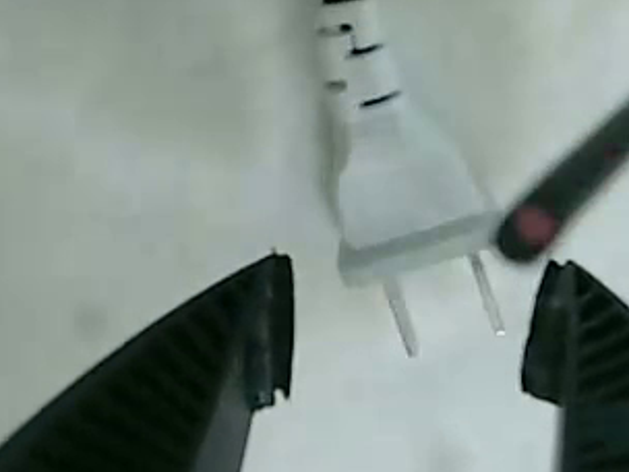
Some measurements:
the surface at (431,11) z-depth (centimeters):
13.0
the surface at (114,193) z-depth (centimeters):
14.5
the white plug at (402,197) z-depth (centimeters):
14.3
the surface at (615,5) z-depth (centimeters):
12.8
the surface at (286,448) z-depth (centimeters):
16.7
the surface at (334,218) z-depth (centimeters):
14.6
